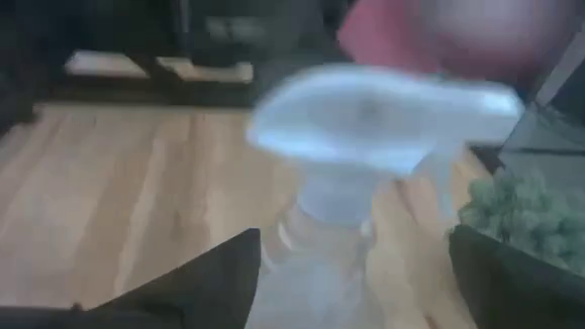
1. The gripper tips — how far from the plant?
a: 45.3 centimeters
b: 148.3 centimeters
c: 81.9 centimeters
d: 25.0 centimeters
d
